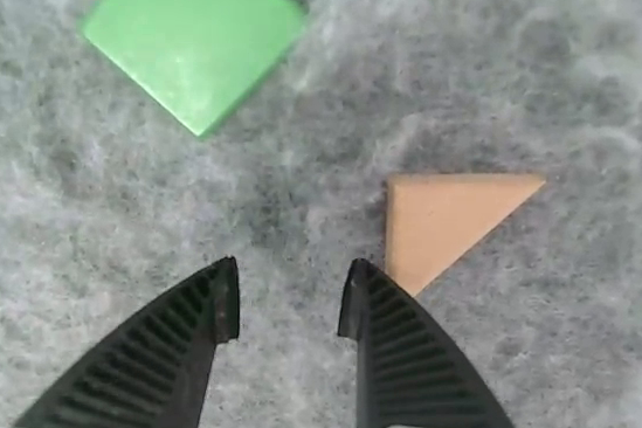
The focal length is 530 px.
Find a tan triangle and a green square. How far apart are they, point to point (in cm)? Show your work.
Tan triangle: pixel (443, 221), depth ~ 12.3 cm
Green square: pixel (192, 20), depth ~ 10.8 cm
Difference across the image ~ 7.0 cm
Depth difference = 12.3 - 10.8 = 1.5 cm
Straight-line distance = sqrt(difference across the image**2 + depth difference**2) = sqrt(7.0**2 + 1.5**2) = 7.2 cm
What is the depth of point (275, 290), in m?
0.137
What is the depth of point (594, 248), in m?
0.134
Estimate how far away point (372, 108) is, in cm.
12.3
